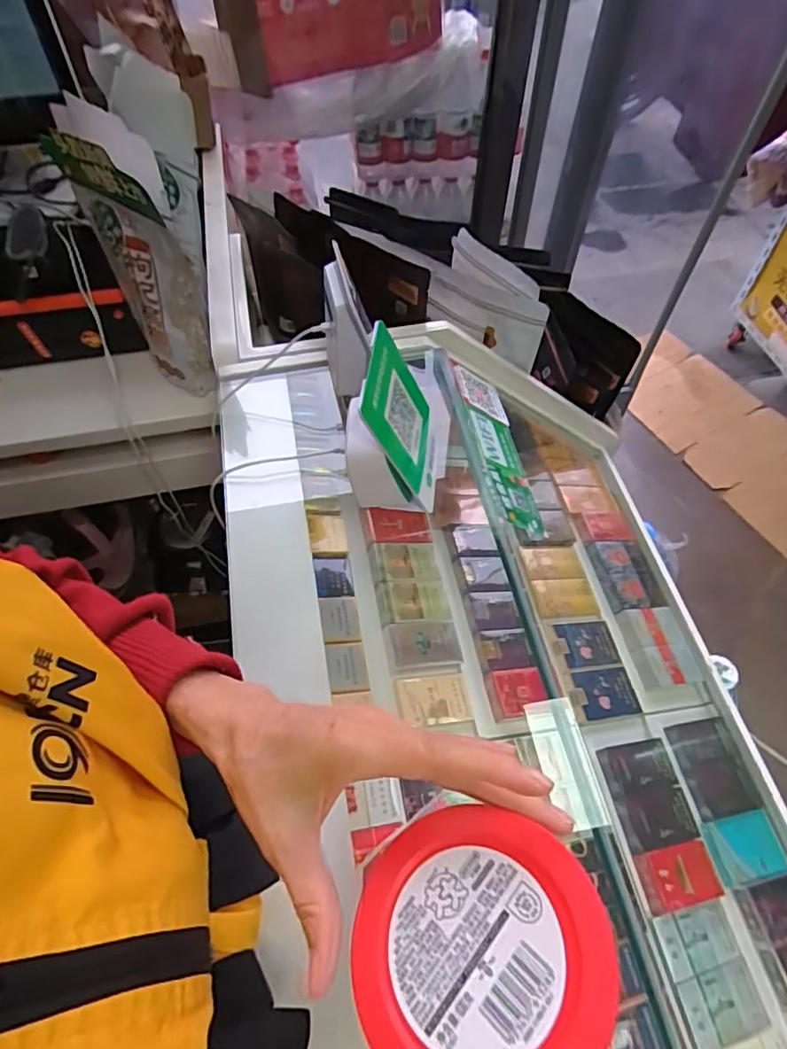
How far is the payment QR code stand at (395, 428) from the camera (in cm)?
53.4
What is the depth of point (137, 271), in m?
0.620
